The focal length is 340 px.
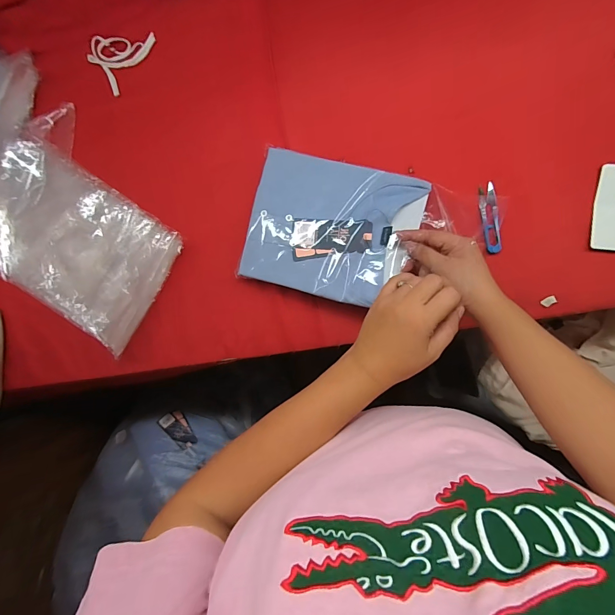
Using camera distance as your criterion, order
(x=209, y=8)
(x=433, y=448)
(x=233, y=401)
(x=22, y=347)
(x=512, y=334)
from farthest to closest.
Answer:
(x=233, y=401)
(x=22, y=347)
(x=209, y=8)
(x=512, y=334)
(x=433, y=448)

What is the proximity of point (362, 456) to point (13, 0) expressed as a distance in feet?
2.855

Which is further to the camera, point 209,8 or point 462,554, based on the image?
point 209,8

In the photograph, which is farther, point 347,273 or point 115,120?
point 115,120

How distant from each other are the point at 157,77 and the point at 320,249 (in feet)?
1.442

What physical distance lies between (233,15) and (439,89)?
1.195ft

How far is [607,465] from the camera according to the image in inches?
12.43

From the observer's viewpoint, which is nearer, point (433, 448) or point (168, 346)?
point (433, 448)

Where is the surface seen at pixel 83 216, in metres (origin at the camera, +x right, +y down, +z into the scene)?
(-0.404, -0.164, 0.609)

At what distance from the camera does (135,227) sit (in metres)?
0.593

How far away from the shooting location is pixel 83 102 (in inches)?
23.97

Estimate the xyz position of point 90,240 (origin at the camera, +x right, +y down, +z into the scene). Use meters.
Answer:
(-0.395, -0.122, 0.614)

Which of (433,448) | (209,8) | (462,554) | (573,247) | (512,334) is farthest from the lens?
(209,8)

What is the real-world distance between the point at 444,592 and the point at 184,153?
2.155 feet

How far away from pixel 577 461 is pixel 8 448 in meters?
1.031

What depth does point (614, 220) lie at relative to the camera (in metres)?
0.483

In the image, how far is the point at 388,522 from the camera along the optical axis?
222 millimetres

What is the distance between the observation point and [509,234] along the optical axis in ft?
1.639

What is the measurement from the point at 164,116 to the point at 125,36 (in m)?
0.143

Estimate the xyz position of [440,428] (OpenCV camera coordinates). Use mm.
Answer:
(138, 126, 353)

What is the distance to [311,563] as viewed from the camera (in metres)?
0.197

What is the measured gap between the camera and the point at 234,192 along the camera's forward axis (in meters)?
0.577

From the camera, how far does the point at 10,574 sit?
71.2 centimetres
